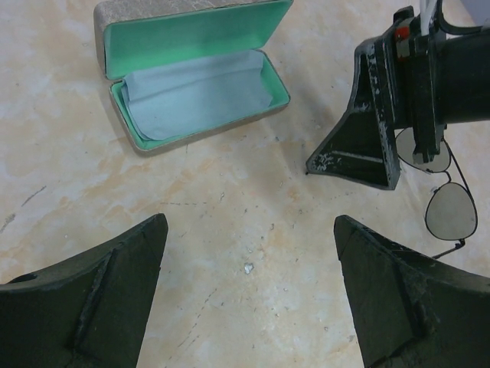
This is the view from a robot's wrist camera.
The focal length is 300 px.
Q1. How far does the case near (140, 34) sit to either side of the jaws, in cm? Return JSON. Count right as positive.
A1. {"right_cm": -7.8}

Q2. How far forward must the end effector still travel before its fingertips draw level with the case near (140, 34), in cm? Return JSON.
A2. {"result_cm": 13.2}

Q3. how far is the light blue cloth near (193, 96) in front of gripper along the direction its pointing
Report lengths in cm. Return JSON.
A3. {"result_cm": 15.5}

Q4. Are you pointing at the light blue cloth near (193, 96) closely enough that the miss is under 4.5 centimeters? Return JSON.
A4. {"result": false}

